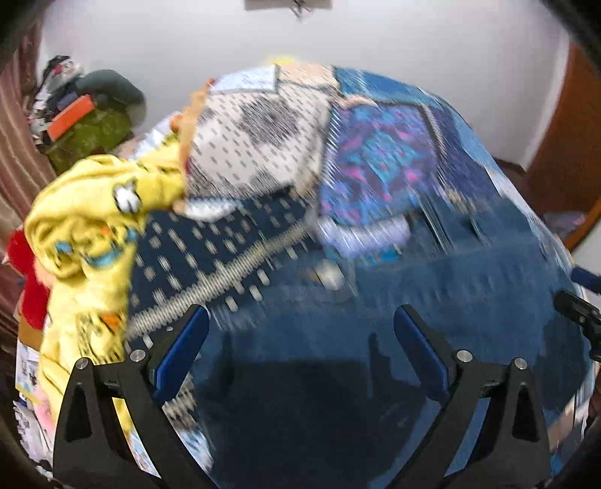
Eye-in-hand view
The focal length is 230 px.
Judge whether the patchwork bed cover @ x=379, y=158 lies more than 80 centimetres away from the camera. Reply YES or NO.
NO
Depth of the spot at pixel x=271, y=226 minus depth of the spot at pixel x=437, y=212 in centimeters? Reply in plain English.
Roughly 8.6 centimetres farther from the camera.
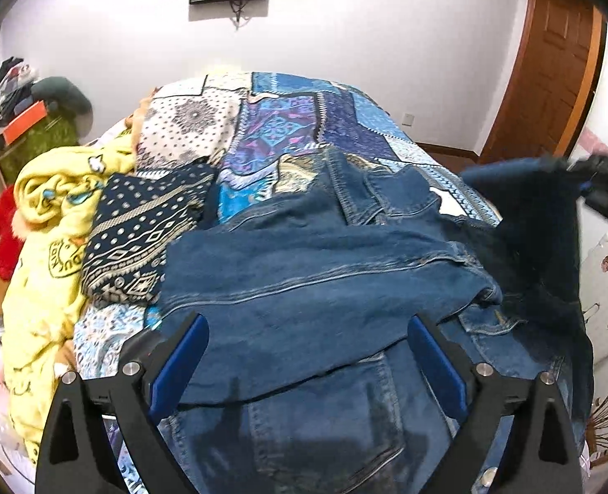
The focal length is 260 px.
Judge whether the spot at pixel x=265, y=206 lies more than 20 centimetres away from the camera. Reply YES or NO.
YES
